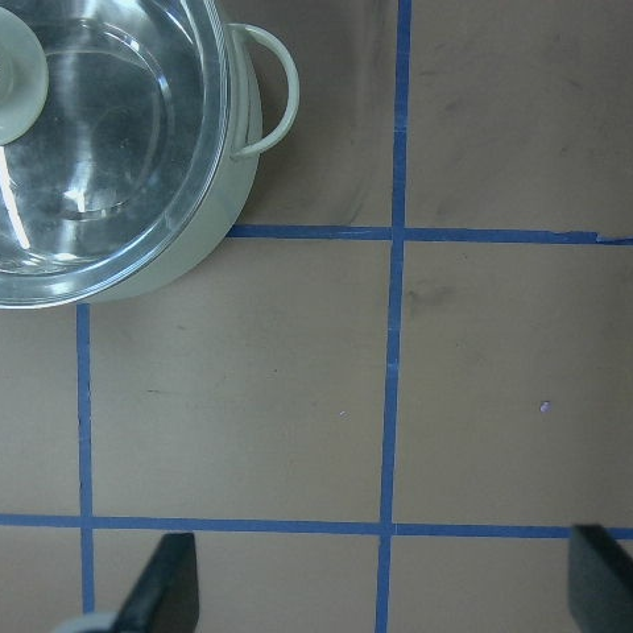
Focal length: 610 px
finger alignment to the lid at (106, 133): 151 mm to the left; 150 mm up
